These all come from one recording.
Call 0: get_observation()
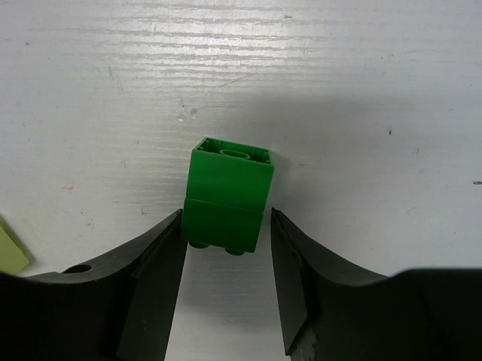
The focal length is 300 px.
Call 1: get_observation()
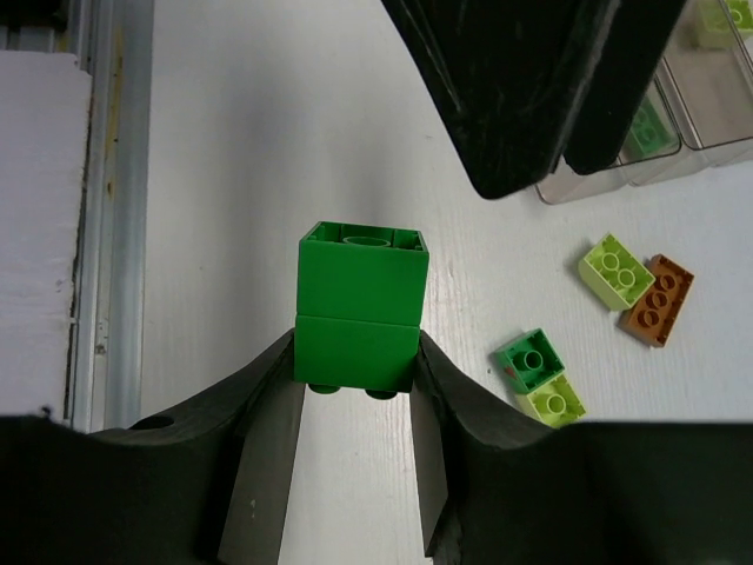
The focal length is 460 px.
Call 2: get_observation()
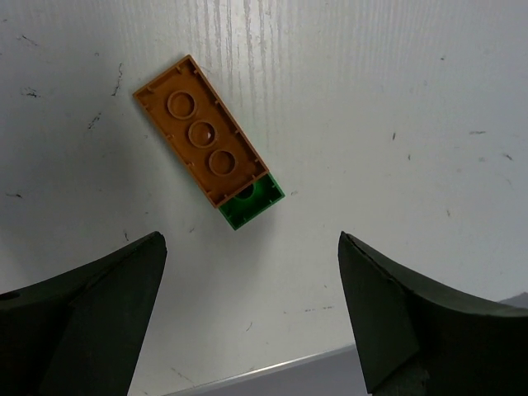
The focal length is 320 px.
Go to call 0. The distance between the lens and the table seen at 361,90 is 131 millimetres.
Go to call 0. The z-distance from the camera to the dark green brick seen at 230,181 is 113 millimetres.
